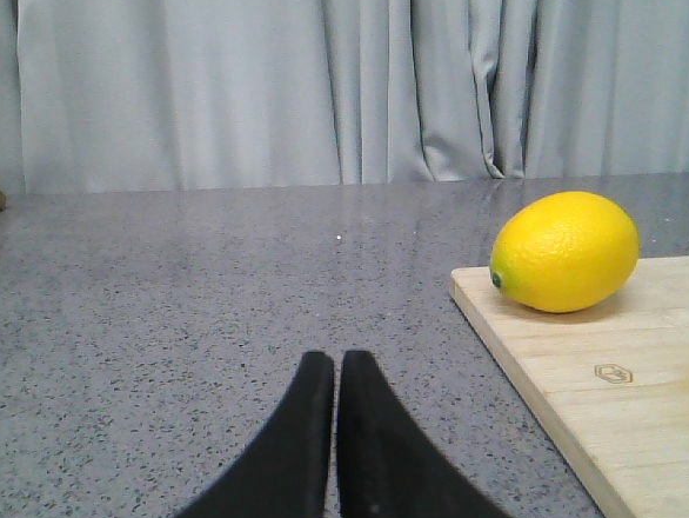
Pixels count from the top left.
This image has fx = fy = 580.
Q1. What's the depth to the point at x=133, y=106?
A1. ~66.4cm

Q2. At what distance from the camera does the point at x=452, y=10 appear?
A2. ~63.5cm

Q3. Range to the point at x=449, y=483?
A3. ~7.3cm

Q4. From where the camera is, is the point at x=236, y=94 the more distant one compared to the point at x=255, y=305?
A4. yes

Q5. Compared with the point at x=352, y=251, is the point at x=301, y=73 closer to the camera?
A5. no

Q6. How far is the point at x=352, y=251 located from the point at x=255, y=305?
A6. ~12.3cm

